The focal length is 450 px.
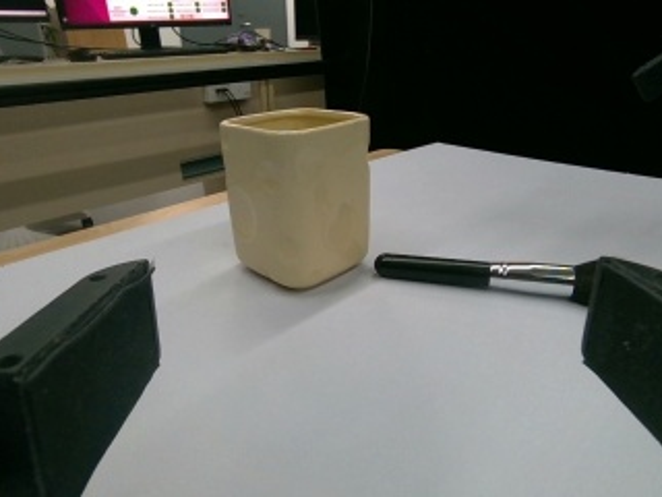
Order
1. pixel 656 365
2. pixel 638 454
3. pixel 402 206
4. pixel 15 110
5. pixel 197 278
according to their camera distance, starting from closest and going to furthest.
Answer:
1. pixel 656 365
2. pixel 638 454
3. pixel 197 278
4. pixel 402 206
5. pixel 15 110

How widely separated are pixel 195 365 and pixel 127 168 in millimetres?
1355

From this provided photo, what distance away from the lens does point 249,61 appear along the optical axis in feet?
4.51

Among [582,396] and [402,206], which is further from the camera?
[402,206]

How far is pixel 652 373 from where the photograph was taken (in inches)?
3.00

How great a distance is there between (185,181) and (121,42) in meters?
0.67

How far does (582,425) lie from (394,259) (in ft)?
0.51

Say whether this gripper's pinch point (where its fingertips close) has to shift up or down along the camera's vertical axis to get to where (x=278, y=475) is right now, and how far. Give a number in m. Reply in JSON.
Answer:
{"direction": "down", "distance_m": 0.084}

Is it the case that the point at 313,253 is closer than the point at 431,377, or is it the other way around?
the point at 431,377

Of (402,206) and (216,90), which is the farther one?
(216,90)

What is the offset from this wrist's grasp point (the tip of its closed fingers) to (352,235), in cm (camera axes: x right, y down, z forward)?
(0.8, -1.7, 20.4)

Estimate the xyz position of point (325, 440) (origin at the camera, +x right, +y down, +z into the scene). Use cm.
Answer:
(-0.2, 8.3, 19.5)

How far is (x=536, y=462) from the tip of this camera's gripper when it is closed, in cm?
13.0

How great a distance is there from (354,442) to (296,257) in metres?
0.13

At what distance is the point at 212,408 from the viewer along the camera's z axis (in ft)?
0.70

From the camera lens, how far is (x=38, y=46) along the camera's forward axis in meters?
1.65

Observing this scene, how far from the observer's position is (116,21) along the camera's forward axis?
61.26 inches

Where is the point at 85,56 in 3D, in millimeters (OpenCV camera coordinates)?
(-734, -574, 1319)

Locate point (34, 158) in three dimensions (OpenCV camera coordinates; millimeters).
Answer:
(-831, -252, 1230)

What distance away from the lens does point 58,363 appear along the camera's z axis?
5.9 cm

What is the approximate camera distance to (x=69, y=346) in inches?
2.43

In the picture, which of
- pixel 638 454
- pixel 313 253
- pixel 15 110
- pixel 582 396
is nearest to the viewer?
pixel 638 454

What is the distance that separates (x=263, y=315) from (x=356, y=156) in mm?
120

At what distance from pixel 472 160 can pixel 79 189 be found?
1.21 meters

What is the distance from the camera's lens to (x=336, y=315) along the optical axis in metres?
0.28

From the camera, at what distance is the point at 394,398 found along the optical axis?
21.7 centimetres

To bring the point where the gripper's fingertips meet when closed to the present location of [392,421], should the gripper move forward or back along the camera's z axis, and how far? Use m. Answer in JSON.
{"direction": "forward", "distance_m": 0.090}
